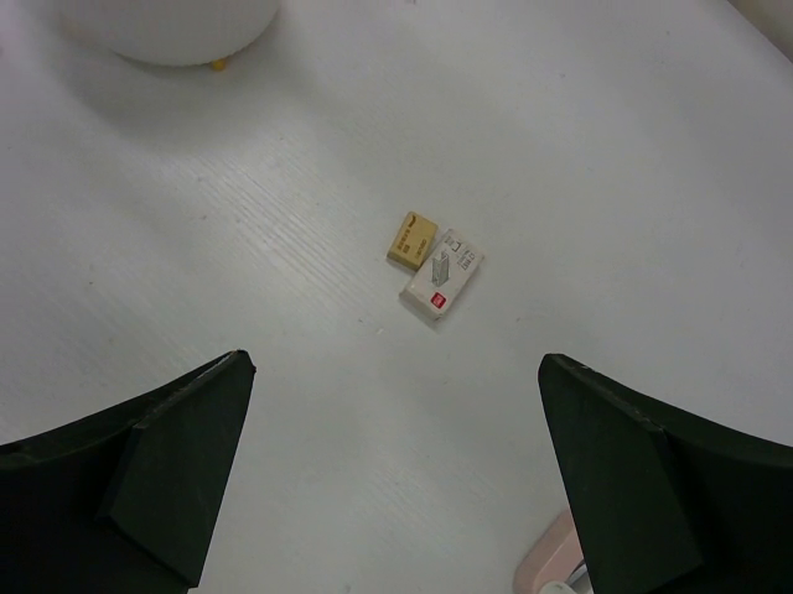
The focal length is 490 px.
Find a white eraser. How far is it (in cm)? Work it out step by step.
Location: (442, 279)
Opposite edges: (419, 309), (468, 241)
Size in the image = √((468 - 419)² + (309 - 241)²) = 84 px
Physical size ≈ 5.6 cm
Distance from the camera = focal length · physical size / size in the image = 490 · 5.6 / 84 = 32.7 cm
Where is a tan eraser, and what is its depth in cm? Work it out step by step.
Location: (411, 239)
Opposite edges: (402, 264), (425, 218)
Size in the image = √((425 - 402)² + (264 - 218)²) = 51 px
Physical size ≈ 3.5 cm
Distance from the camera = focal length · physical size / size in the image = 490 · 3.5 / 51 = 33.6 cm
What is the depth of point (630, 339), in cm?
35.0
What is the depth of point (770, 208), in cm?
41.5
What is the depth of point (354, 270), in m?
0.314
